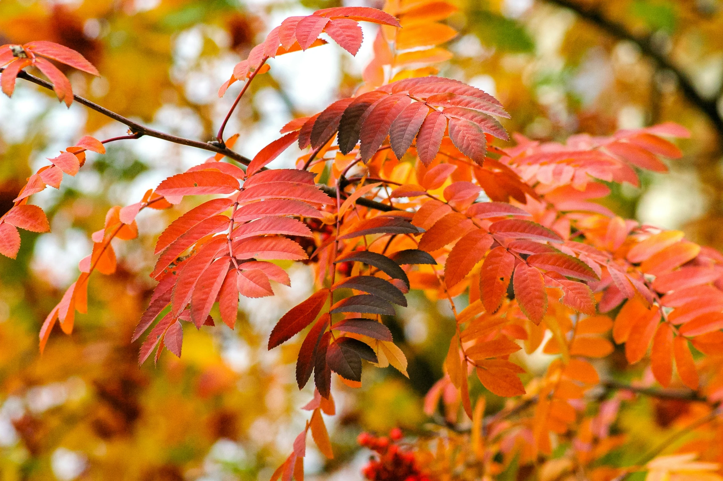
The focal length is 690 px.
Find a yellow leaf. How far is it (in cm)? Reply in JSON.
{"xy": [321, 434], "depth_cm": 38.9}
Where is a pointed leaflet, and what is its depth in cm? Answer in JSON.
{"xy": [284, 192], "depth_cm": 33.2}
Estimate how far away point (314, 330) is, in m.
0.331
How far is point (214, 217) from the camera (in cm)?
34.4
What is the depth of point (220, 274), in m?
0.313
